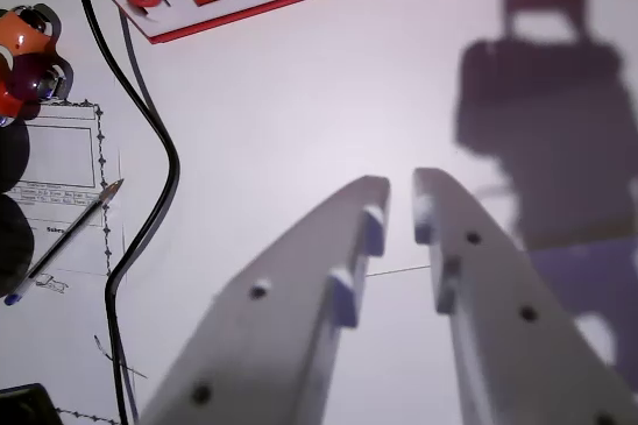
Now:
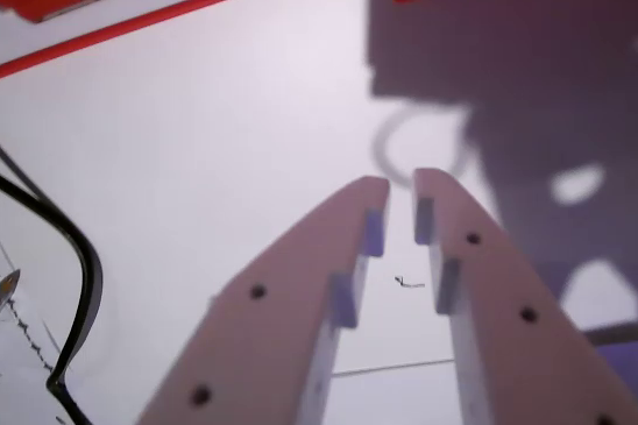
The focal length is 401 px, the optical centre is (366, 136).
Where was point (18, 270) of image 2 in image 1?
[121, 180]
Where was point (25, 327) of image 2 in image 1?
[107, 232]
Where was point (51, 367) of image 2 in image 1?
[109, 274]
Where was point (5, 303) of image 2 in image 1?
[101, 208]
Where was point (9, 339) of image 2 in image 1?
[90, 244]
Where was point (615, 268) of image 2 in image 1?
[509, 179]
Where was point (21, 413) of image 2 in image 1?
[64, 335]
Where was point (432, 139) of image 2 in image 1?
[389, 83]
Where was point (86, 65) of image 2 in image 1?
[209, 37]
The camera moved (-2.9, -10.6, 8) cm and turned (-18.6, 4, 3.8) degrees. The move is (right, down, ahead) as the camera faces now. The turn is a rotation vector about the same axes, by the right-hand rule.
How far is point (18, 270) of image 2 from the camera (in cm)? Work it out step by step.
Same point in image 1: (121, 180)
Lens distortion: small
Corrected for the turn = (121, 180) rotated by (18.6, -4, -3.8) degrees = (77, 66)
Parallax in y = 66 − 270 = -204 px
Pixels from centre = 66 − 136 = -70 px
Depth = (focal length × move down − pixels from centre × move ahead) ÷ parallax = (401 × (-10.6) − (-70) × 8) ÷ (-204) = (-4250.6 − (-560)) ÷ (-204) = -3690.6 ÷ (-204) = 18.1 cm
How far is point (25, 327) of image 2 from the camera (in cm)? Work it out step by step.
Same point in image 1: (107, 232)
Lens distortion: small
Corrected for the turn = (107, 232) rotated by (18.6, -4, -3.8) degrees = (77, 120)
Parallax in y = 120 − 327 = -207 px
Pixels from centre = 120 − 136 = -16 px
Depth = (focal length × move down − pixels from centre × move ahead) ÷ parallax = (401 × (-10.6) − (-16) × 8) ÷ (-207) = (-4250.6 − (-128)) ÷ (-207) = -4122.6 ÷ (-207) = 19.9 cm
